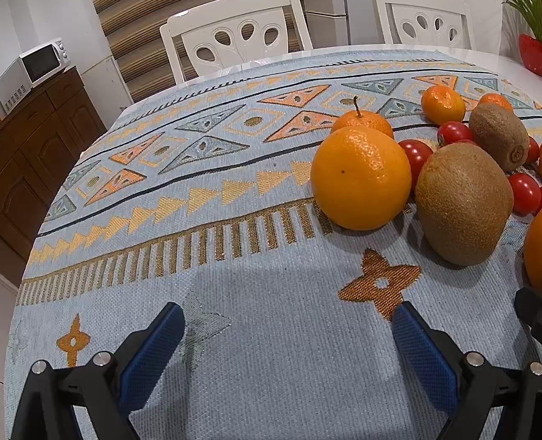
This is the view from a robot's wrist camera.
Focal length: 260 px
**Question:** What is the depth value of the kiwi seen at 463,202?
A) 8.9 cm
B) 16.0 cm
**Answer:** A

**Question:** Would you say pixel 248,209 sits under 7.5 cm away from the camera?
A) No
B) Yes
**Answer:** A

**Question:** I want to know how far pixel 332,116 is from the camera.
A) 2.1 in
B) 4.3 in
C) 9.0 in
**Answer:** C

